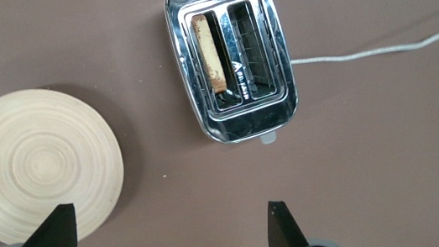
Alignment to the toaster at (229, 64), two components please: lateral and vertical.
(A) 6 cm to the right and 6 cm up (B) 6 cm to the left and 6 cm down (C) 6 cm to the right and 6 cm down (D) 6 cm to the left and 6 cm up
(A) 6 cm to the right and 6 cm up
how far do the fingers have to go forward to get to the toaster at (229, 64)
(A) 31 cm (B) 20 cm
(A) 31 cm
